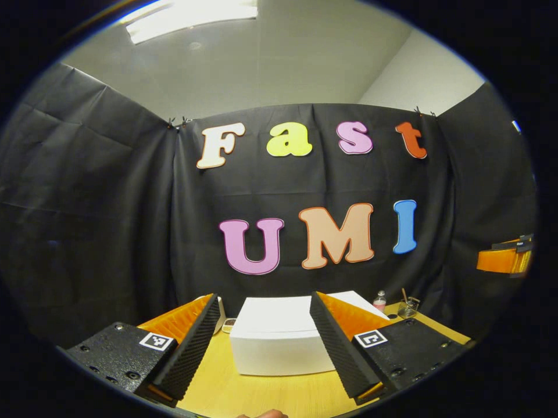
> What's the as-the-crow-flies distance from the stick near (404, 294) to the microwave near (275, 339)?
700 mm.
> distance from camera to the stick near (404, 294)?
656 mm.
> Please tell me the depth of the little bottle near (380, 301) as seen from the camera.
700 mm.
